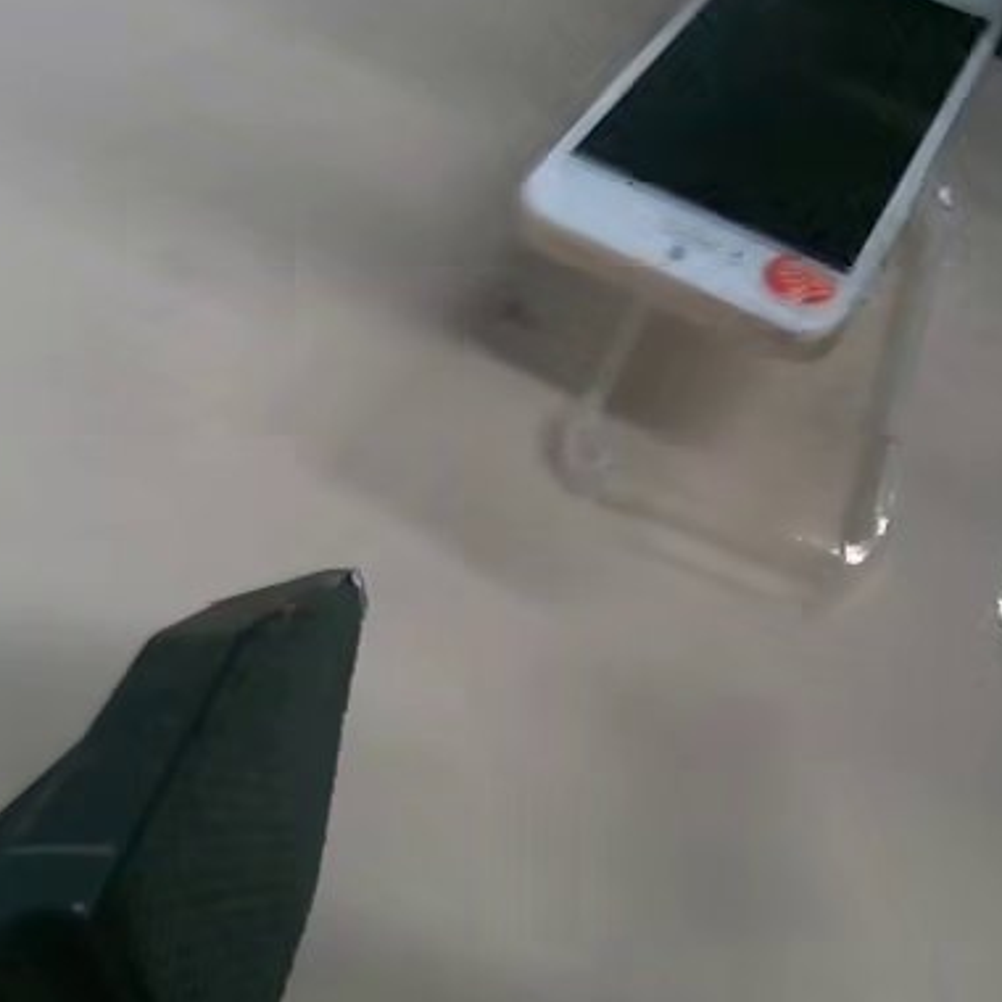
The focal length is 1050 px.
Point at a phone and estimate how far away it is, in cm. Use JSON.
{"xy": [742, 177], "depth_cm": 18.5}
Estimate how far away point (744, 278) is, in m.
0.170
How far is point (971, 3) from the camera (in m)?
0.232
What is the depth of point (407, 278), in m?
0.199
